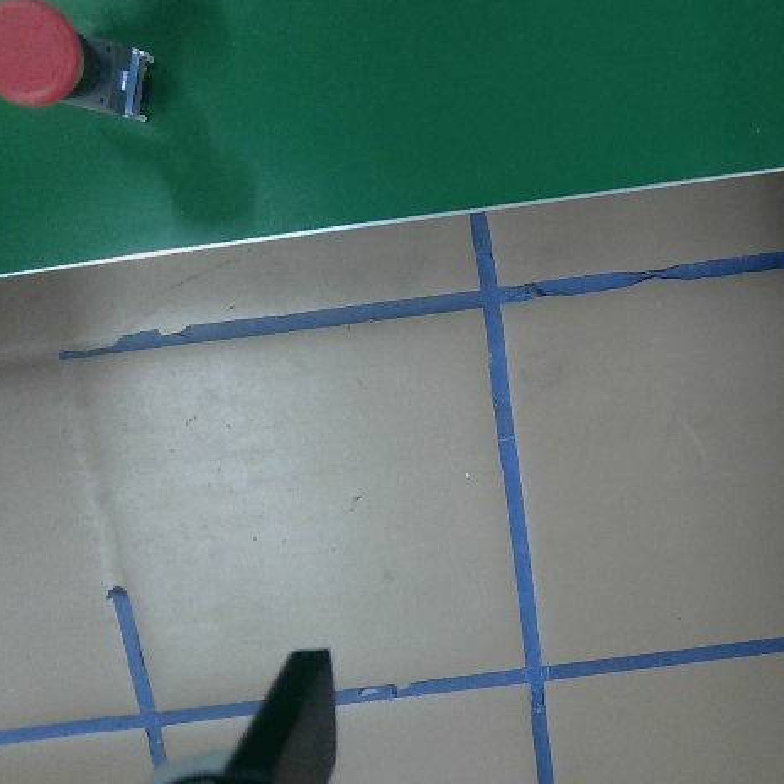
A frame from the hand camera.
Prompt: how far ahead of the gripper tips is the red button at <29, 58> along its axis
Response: ~152 mm

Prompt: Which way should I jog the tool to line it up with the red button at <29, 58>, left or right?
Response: left

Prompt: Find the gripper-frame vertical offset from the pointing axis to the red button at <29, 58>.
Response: 163 mm up

